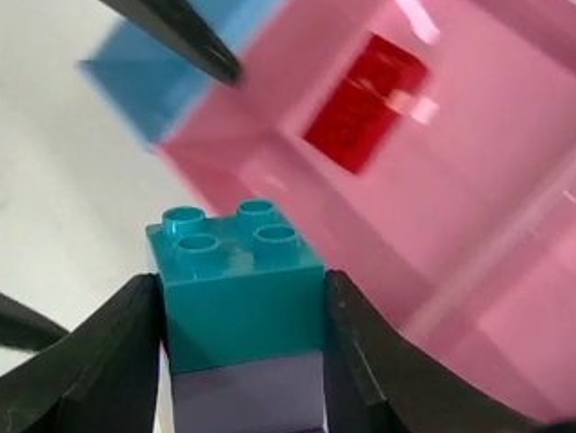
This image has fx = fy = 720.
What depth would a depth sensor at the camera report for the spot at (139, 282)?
13.5 cm
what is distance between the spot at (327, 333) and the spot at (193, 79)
32.5 cm
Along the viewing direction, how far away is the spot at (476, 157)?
34.6 cm
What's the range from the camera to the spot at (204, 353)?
14.0 cm
